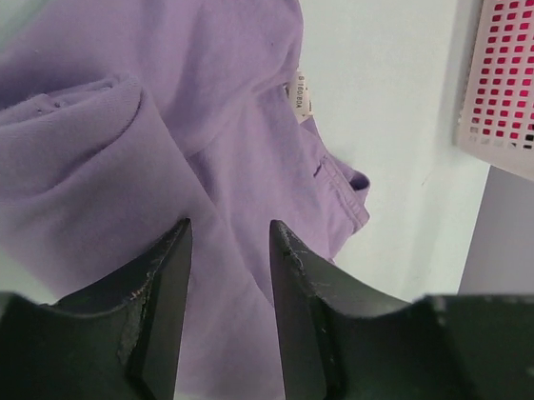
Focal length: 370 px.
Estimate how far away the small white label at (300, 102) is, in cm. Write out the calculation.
True span ≈ 2.8 cm
Endpoints: (295, 75), (304, 120)
Span in pixels = √((304 − 295)² + (120 − 75)²) = 46 px
Distance from the camera = focal length × true span ÷ span in pixels = 370 × 2.8 ÷ 46 = 22.5 cm
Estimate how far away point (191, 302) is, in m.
0.17
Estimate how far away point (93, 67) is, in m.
0.14
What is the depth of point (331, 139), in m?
0.27
